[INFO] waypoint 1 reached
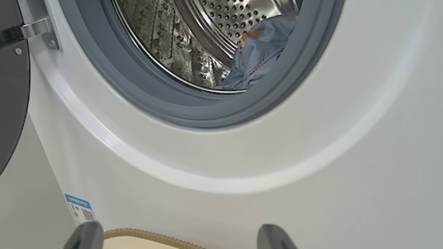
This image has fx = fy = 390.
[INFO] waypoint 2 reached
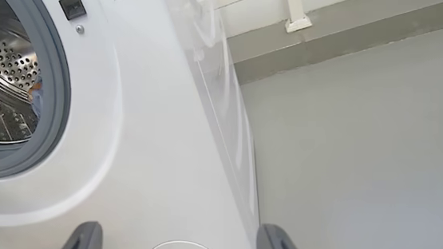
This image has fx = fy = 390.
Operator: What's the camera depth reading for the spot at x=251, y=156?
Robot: 74.4 centimeters.
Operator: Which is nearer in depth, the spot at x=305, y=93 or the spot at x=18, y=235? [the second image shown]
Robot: The spot at x=18, y=235.
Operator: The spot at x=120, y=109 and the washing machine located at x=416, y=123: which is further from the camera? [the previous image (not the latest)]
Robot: The spot at x=120, y=109.
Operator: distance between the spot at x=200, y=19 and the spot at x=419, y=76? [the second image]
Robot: 63.5 centimeters.
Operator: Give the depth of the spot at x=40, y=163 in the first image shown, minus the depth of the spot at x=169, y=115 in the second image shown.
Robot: 56.3 centimeters.
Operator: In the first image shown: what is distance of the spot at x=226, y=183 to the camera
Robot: 45.5 centimeters.
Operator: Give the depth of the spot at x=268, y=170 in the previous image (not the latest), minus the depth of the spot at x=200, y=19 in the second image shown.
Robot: -9.1 centimeters.
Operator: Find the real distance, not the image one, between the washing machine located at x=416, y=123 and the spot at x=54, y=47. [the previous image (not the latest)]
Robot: 41.6 centimeters.
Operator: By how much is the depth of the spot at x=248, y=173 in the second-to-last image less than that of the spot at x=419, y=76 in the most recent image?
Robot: 50.5 centimeters.
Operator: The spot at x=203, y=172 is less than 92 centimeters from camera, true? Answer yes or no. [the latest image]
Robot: Yes.
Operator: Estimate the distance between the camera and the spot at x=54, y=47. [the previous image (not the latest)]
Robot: 49.5 centimeters.
